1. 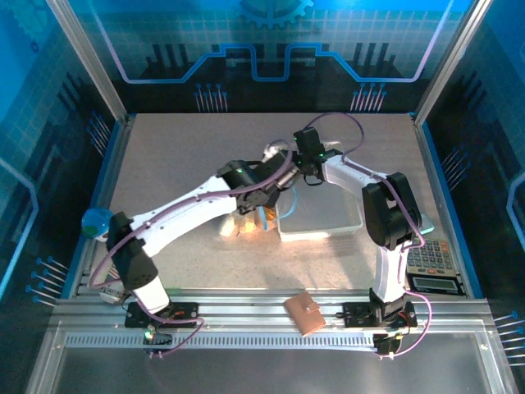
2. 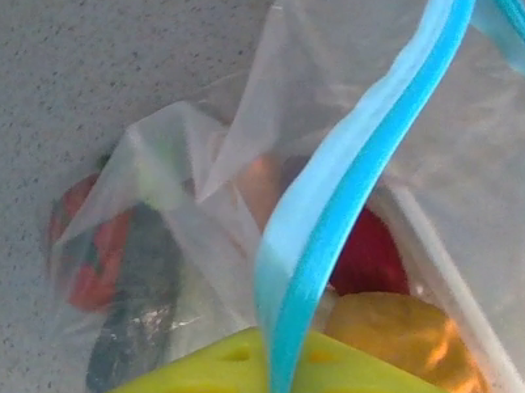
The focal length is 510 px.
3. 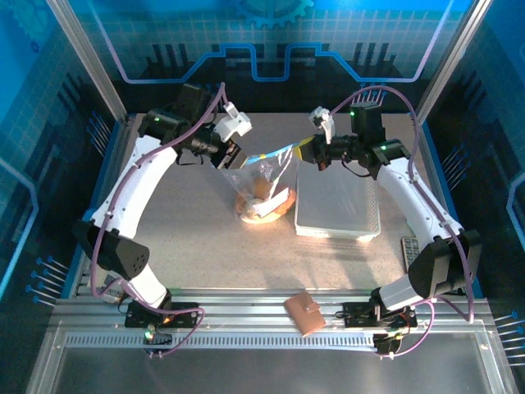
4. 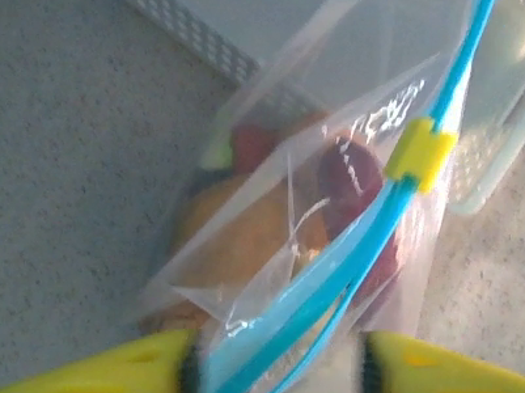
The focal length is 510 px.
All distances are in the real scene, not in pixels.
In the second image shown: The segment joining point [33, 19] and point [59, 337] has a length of 24.1 centimetres.
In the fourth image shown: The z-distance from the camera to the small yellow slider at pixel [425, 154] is 10.2 centimetres.
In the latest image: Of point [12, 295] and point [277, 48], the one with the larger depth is point [277, 48].
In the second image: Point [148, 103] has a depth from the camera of 35.5 centimetres.
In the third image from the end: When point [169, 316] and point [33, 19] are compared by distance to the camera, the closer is point [169, 316].
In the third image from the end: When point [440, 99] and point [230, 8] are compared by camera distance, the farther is point [230, 8].
